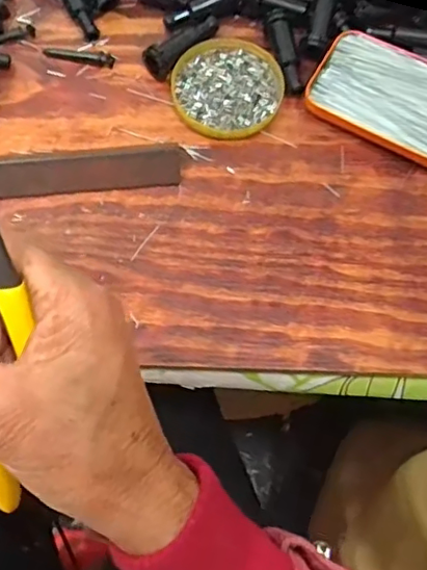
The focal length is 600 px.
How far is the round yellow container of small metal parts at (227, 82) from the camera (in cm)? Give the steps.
Edge pixels: (169, 89), (285, 89)
Physical span ≈ 8.9 cm
Apparent span = 285 − 169 = 116 px
Distance = focal length × physical span / apparent span = 600 × 8.9 / 116 = 46.0 cm
